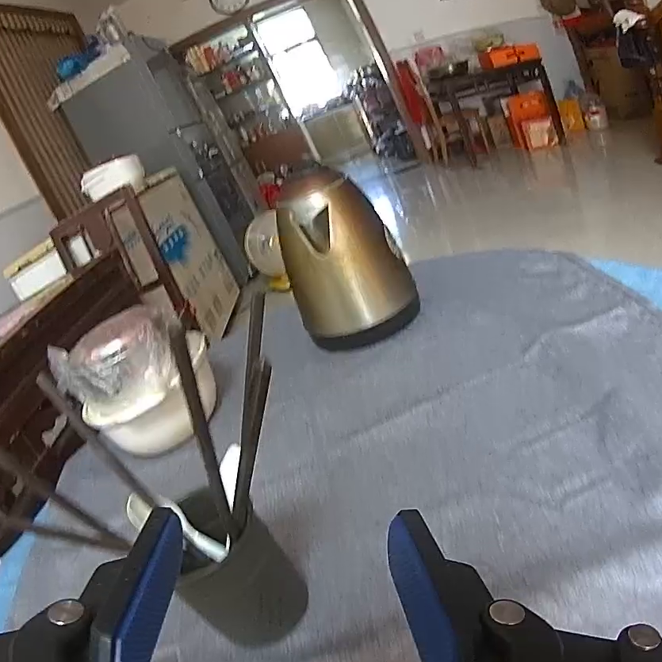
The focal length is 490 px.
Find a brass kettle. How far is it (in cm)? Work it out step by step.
Location: (353, 290)
Opposite edges: (312, 173), (373, 342)
Size in the image = sqrt((373 - 312)**2 + (342 - 173)**2) = 180 px
Real size ~ 21.7 cm
Depth = focal length * real size / size in the image = 490 * 21.7 / 180 = 59.1 cm
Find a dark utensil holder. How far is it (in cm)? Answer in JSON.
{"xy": [253, 598], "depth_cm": 29.0}
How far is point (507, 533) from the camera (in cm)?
30.4
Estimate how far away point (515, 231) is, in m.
2.148
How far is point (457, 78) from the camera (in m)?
3.146
